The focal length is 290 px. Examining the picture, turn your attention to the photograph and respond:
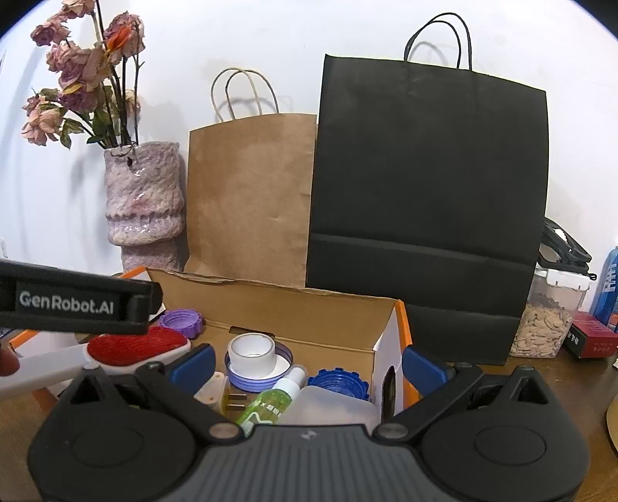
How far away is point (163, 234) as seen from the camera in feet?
1.211

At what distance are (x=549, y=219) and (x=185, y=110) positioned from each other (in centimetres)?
57.9

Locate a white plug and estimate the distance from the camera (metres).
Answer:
(216, 389), 0.200 metres

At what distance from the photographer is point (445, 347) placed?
0.292 meters

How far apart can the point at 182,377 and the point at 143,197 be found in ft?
1.114

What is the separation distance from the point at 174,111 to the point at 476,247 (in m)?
0.492

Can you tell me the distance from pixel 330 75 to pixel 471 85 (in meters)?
0.147

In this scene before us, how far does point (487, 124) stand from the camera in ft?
0.699

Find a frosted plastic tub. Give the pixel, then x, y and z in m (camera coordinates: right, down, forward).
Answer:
(328, 406), at (0.012, 0.084, 0.178)

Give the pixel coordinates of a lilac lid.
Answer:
(253,386)

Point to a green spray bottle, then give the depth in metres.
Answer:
[270, 406], 0.195 metres

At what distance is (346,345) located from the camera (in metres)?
0.313

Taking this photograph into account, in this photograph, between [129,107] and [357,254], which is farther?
[129,107]

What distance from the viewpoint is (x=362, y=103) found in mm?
243

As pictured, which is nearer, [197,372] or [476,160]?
[197,372]

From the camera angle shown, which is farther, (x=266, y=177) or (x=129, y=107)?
(x=129, y=107)

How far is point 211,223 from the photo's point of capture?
0.373m

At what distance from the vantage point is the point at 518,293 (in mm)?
252

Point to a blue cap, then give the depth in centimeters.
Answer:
(338, 382), 23.5 centimeters

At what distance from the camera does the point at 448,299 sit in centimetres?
27.8

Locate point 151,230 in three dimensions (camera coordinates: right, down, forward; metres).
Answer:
(-0.223, -0.068, 0.354)

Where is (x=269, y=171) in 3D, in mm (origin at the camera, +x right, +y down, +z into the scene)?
(-50, -129, 326)
